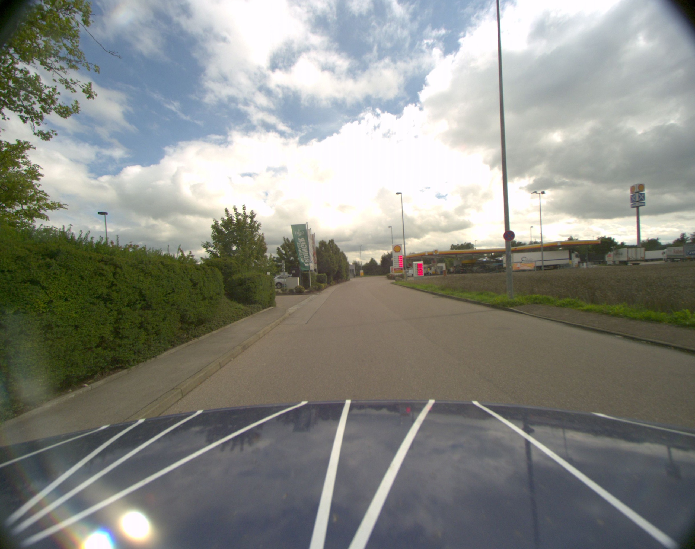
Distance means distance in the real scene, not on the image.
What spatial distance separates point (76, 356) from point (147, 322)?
115 cm

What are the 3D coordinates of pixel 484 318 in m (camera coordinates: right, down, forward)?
(4.57, 1.48, 8.21)

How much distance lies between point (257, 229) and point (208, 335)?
1713 cm

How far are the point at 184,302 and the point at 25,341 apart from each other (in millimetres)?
2605

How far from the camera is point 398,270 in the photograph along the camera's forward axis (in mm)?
50661

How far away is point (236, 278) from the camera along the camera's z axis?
1022 cm

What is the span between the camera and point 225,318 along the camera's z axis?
7319mm

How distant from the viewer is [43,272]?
284 cm

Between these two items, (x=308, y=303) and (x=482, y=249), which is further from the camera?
(x=482, y=249)

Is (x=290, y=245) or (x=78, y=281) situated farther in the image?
(x=290, y=245)

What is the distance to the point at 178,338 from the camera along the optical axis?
5244 millimetres

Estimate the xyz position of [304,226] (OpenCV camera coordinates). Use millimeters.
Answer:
(-4194, -4671, 23978)

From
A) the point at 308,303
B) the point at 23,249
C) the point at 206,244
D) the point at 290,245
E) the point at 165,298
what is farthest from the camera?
the point at 290,245

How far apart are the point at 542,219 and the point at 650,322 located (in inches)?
1561

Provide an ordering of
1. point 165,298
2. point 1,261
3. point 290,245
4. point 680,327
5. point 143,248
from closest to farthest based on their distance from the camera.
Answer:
1. point 1,261
2. point 165,298
3. point 680,327
4. point 143,248
5. point 290,245

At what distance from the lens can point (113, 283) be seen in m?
3.58

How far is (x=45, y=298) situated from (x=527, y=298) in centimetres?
1238

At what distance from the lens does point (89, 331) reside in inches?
125

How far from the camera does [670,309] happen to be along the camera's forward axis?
583 cm

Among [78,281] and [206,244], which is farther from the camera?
[206,244]

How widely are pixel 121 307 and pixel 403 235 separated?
105 feet

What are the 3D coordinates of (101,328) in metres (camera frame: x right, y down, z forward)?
(-3.32, 0.73, 3.34)

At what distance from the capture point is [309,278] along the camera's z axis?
25.0 metres
